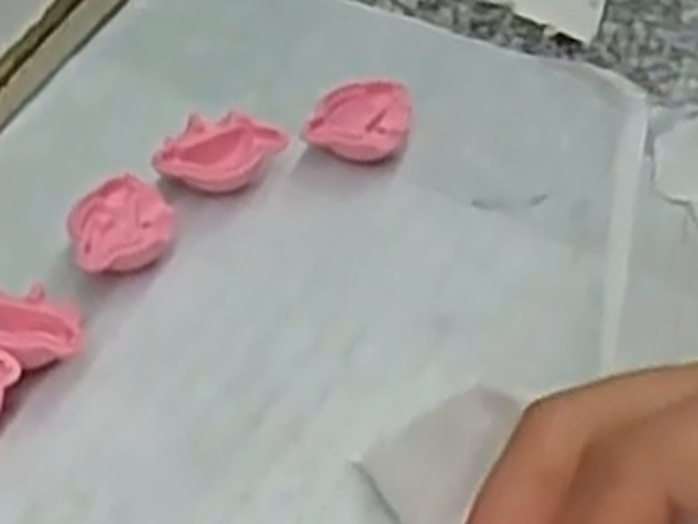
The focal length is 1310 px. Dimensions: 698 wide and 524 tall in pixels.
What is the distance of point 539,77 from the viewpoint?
0.42 m

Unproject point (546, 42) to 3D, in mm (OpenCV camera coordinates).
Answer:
(67, -74, 438)

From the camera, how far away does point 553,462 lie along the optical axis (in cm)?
21.1

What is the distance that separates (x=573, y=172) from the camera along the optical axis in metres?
0.39

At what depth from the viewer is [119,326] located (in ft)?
1.14

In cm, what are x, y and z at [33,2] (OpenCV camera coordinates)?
(-9.7, -8.0, 40.1)

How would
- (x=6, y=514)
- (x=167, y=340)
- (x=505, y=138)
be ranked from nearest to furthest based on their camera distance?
(x=6, y=514) → (x=167, y=340) → (x=505, y=138)

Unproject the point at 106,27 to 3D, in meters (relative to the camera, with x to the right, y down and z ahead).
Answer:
(-0.082, -0.079, 0.439)

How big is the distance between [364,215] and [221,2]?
0.371 feet

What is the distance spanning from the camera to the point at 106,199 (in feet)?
1.20

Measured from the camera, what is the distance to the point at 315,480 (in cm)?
31.6

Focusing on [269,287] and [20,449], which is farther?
[269,287]

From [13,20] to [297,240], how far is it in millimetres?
113

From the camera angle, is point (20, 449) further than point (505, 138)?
No

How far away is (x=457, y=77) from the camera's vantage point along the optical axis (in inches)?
16.77

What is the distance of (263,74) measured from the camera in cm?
42.3

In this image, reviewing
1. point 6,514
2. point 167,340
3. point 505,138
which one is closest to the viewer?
point 6,514

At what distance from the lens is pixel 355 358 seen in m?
0.34

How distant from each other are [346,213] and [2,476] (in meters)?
0.12

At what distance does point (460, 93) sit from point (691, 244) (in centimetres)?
9.1

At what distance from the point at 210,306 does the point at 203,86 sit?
0.300ft

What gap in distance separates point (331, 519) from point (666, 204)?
0.479ft
